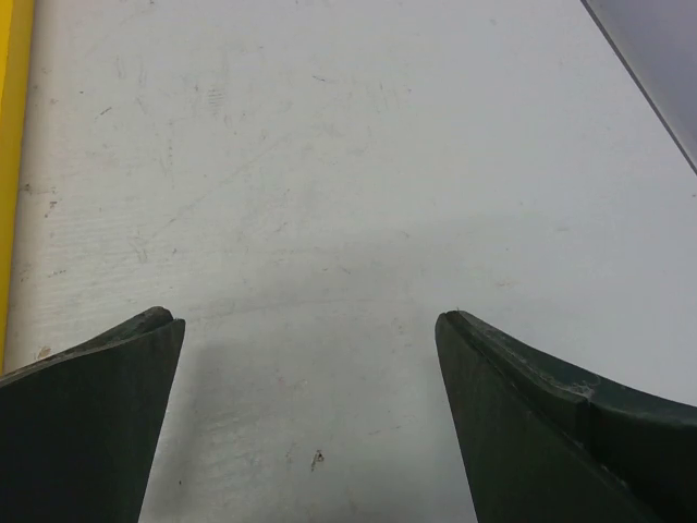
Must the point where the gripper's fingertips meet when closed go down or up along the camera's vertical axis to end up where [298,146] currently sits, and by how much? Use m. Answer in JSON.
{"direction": "up", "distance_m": 0.073}

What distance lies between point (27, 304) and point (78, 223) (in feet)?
0.125

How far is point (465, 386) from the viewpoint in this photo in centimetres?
12.7

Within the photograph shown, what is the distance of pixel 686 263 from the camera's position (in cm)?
22.8

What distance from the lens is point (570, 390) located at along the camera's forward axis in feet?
0.278

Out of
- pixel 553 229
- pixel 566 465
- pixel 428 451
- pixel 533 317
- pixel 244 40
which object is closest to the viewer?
pixel 566 465

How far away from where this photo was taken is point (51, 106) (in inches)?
8.40

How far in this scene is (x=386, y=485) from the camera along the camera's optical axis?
165mm

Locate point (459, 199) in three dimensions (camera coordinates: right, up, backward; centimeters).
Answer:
(5.1, 2.9, -22.4)

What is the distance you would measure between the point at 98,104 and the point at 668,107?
33.4 centimetres

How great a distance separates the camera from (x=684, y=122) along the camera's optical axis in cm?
30.3

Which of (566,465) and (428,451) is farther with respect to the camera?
(428,451)

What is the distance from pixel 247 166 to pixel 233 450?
0.122m

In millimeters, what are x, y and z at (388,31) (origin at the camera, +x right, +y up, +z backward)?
(22, 131, -271)

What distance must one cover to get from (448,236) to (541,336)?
5.6cm

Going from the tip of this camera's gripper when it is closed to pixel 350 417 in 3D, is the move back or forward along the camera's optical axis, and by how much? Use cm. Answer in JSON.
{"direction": "forward", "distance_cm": 2.4}

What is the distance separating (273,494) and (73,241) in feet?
0.415

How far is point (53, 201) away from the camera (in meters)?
0.192

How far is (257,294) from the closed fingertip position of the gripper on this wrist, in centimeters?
4.6

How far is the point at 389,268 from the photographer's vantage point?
0.202 m

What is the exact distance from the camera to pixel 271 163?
21.7cm

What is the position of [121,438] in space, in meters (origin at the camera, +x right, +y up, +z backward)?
(-0.051, -0.040, -0.103)

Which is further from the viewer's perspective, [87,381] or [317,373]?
[317,373]

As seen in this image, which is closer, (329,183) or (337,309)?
(337,309)

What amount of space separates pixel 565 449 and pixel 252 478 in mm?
114

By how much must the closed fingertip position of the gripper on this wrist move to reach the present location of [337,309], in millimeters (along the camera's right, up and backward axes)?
(8, -1, -42)

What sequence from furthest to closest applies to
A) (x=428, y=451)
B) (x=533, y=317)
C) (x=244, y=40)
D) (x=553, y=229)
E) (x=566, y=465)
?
(x=244, y=40)
(x=553, y=229)
(x=533, y=317)
(x=428, y=451)
(x=566, y=465)
